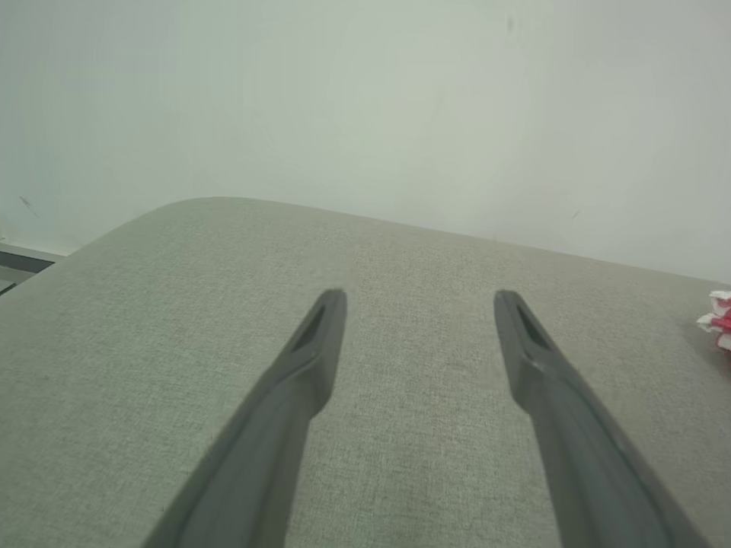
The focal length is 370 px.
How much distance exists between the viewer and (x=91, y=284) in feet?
1.058

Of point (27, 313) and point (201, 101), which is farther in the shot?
point (201, 101)

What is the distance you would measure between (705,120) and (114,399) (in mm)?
745

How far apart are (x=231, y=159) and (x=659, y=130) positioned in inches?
26.75

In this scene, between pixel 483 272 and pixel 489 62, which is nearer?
pixel 483 272

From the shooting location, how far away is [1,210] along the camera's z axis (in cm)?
81.4

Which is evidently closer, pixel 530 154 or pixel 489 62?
pixel 489 62

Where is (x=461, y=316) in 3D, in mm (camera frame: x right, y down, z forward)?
(77, 33, 293)

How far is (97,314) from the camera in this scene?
0.290 m

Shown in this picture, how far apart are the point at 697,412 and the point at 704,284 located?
24.8 centimetres

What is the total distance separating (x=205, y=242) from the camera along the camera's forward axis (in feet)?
1.262

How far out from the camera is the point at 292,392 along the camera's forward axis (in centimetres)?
7.8

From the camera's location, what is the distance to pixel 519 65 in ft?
1.618

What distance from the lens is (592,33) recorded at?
455 mm

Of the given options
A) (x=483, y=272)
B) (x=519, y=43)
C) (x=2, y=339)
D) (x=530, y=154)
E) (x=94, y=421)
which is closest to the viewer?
(x=94, y=421)

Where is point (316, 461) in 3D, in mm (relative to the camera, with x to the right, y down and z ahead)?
(-25, 97, 200)

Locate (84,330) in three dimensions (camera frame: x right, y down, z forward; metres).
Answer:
(-0.192, 0.039, 0.275)

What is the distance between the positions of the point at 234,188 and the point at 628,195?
0.666 meters

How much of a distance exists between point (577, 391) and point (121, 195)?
0.850m

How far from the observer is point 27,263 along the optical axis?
84.8cm

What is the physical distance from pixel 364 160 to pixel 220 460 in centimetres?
58.8

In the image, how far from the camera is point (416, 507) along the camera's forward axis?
0.596 ft

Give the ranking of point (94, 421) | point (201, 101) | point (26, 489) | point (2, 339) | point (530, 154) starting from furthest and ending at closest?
point (201, 101)
point (530, 154)
point (2, 339)
point (94, 421)
point (26, 489)
